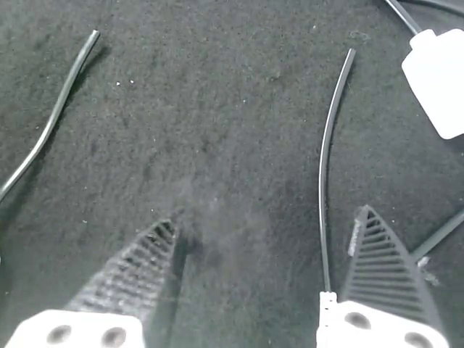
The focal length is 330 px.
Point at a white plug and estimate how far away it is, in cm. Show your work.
Location: (433, 64)
Edge pixels: (432, 30), (432, 123)
Span in pixels = 123 - 30 = 93 px
Physical span ~ 4.9 cm
Depth = focal length * physical span / span in pixels = 330 * 4.9 / 93 = 17.4 cm
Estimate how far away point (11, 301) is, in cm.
17.5
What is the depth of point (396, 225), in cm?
16.3
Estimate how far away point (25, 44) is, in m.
0.205
